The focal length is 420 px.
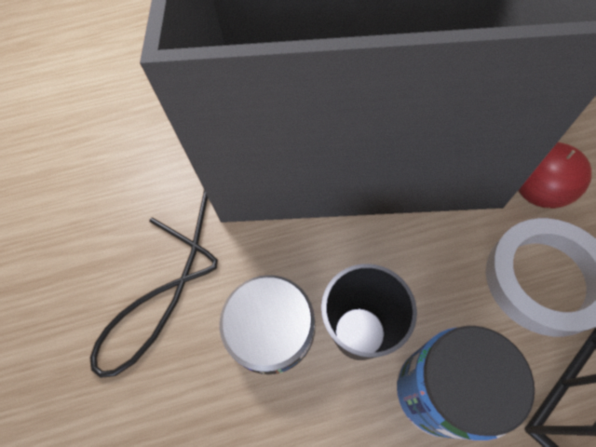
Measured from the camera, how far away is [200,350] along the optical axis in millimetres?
392

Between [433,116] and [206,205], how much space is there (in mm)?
257

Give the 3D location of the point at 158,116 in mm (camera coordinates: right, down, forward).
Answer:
(-174, -133, 520)

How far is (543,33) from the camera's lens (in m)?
0.244

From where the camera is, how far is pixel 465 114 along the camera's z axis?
0.302 meters

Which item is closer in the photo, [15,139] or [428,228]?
[428,228]

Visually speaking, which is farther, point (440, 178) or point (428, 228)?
point (428, 228)

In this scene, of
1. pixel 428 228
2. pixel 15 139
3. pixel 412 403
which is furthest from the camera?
pixel 15 139

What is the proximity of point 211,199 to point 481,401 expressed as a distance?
0.280 m

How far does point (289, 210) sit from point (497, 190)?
20.5cm

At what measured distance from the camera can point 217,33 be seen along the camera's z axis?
1.425ft

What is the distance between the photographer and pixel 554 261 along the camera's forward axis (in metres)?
0.410

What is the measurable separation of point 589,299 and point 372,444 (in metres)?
0.238

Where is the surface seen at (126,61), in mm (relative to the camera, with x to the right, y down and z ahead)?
(-233, -219, 566)

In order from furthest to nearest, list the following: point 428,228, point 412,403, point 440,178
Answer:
1. point 428,228
2. point 440,178
3. point 412,403

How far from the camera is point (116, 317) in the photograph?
0.404m

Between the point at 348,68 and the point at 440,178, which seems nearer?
the point at 348,68

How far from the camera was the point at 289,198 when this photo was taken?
16.02 inches

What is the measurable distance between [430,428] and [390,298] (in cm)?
9.9

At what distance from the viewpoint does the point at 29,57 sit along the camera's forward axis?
58.1 cm

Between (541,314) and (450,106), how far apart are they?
0.206 meters

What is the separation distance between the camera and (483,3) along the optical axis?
0.433m

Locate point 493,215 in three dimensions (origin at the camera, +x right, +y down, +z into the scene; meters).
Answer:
(0.204, -0.008, 0.435)
